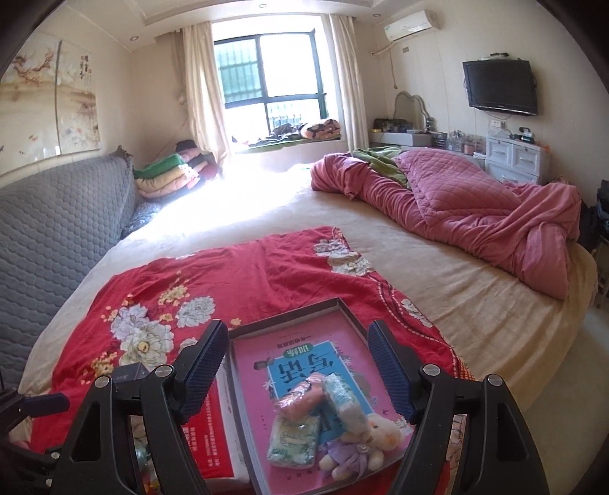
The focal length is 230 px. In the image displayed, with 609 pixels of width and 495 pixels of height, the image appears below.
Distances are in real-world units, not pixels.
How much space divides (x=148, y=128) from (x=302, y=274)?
2.920 m

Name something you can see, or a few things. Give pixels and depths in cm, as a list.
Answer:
- blue wrapped packet [344,399]: 21.9 cm
- shallow tray [344,308]: 42.5 cm
- green patterned packet [293,438]: 22.3 cm
- small plush bear [365,438]: 20.4 cm
- pink quilt [456,202]: 60.3 cm
- pink wrapped roll [305,395]: 26.8 cm

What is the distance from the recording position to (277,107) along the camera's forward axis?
10.187ft

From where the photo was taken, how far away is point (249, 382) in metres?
0.333

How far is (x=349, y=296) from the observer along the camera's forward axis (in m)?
0.473

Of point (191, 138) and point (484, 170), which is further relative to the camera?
point (191, 138)

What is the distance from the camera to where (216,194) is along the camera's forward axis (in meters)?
1.517

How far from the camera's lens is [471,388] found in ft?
0.202

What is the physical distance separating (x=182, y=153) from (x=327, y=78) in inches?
96.88

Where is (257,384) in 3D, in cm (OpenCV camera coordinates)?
(-6.7, 19.3, 32.9)

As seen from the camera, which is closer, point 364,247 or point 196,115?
point 364,247

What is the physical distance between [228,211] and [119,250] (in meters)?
0.623

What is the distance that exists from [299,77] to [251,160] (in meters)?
1.775

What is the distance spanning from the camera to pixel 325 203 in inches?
40.81

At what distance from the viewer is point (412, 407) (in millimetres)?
61

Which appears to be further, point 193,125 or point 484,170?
point 193,125

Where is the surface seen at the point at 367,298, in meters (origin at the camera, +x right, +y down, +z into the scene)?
(0.135, 0.076, 0.453)

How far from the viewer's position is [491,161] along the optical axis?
133.6 centimetres
